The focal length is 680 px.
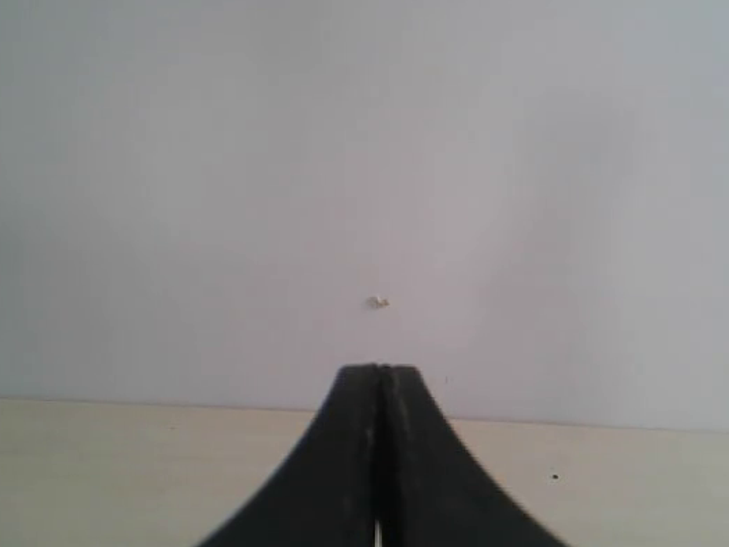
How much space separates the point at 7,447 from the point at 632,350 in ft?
2.017

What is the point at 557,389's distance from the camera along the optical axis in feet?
2.475

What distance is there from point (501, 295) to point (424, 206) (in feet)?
0.423

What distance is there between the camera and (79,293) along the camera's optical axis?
2.144 ft

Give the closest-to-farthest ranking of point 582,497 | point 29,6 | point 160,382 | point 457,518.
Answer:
point 457,518 < point 29,6 < point 582,497 < point 160,382

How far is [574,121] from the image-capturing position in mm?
658

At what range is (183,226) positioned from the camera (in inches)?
25.38

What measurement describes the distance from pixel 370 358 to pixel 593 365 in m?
0.247

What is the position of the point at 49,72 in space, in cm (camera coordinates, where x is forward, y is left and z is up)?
(58.7, 27.0, 17.2)

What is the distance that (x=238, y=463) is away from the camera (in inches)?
24.20

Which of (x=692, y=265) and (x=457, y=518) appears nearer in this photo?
(x=457, y=518)

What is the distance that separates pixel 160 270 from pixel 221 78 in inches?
7.47

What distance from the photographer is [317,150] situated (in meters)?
0.636

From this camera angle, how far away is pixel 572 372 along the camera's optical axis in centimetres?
75.0

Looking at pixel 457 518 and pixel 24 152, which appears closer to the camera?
pixel 457 518

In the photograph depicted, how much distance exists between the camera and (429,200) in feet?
2.185

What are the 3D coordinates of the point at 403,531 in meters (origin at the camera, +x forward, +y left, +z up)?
(0.073, -0.004, -0.027)

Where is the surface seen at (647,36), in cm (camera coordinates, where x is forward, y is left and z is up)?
(64.0, -27.0, 22.6)

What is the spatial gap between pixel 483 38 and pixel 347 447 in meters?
0.594

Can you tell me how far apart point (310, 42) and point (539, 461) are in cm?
45.6

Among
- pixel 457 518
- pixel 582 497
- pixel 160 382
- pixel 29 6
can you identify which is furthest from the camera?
pixel 160 382

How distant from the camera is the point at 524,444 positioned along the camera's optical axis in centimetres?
71.8

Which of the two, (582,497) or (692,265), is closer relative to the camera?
(582,497)
